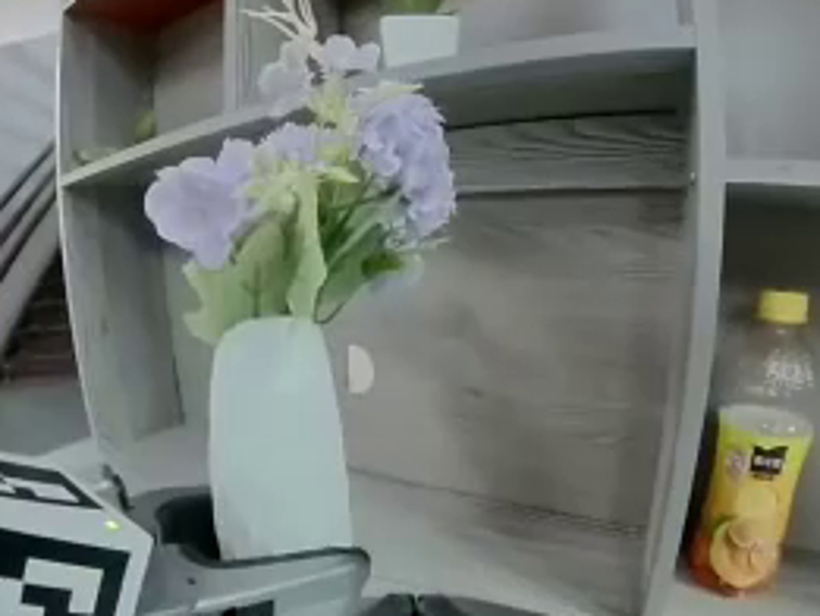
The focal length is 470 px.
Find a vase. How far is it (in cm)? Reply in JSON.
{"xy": [274, 413], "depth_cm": 21.4}
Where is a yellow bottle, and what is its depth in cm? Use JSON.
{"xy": [761, 394], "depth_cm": 27.3}
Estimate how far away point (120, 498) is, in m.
0.194
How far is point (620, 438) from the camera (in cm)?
37.3
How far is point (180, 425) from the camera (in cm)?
64.0
